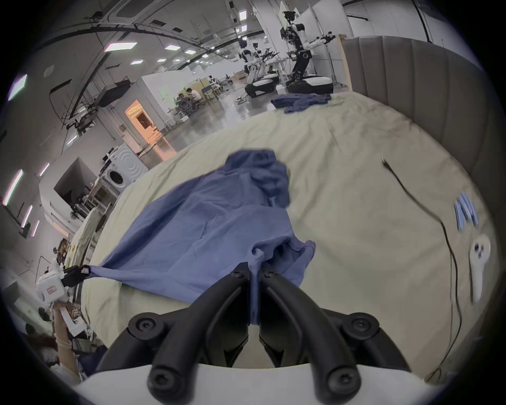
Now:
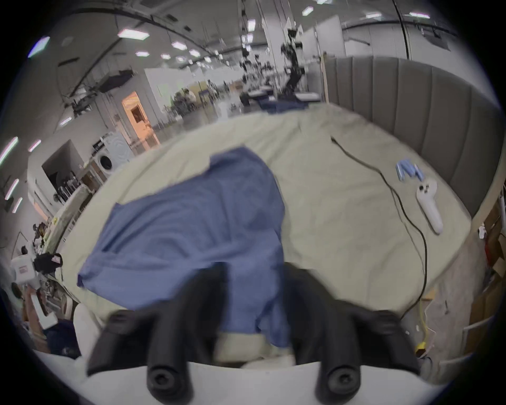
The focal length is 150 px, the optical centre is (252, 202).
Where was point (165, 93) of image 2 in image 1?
[167, 96]
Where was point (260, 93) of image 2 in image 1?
[265, 82]
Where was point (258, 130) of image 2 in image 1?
[272, 137]
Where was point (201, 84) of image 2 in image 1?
[203, 81]
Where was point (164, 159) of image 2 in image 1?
[165, 184]
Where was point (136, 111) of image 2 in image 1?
[141, 117]
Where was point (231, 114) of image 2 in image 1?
[239, 108]
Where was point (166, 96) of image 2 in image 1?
[169, 98]
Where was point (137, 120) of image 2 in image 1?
[145, 126]
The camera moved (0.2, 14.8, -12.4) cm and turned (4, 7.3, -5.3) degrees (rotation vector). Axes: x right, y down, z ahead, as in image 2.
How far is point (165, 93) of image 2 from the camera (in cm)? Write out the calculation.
Same point in image 1: (167, 96)
Lens distortion: too large to triangulate
Depth by eye ≈ 480.7 cm
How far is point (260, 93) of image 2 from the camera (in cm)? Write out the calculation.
Same point in image 1: (265, 82)
Lens distortion: too large to triangulate
Depth by eye ≈ 319.3 cm
